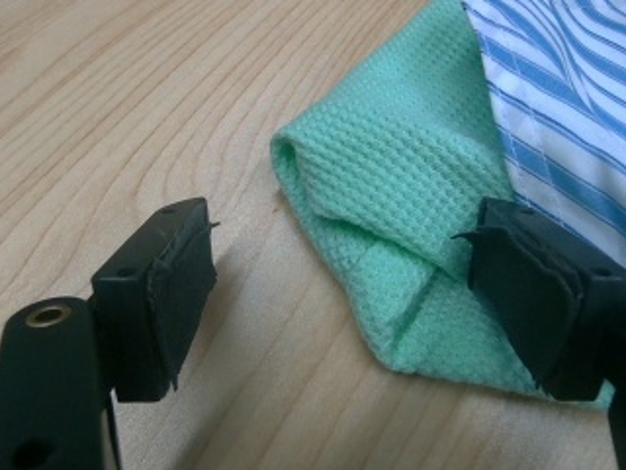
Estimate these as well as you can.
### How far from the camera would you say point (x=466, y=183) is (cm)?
9 cm

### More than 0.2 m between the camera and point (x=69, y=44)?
no

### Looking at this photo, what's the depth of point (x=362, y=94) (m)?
0.10 m

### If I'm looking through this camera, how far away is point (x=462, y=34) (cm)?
10 cm

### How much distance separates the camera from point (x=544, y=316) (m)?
0.07 m

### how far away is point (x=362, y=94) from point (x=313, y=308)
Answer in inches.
2 in

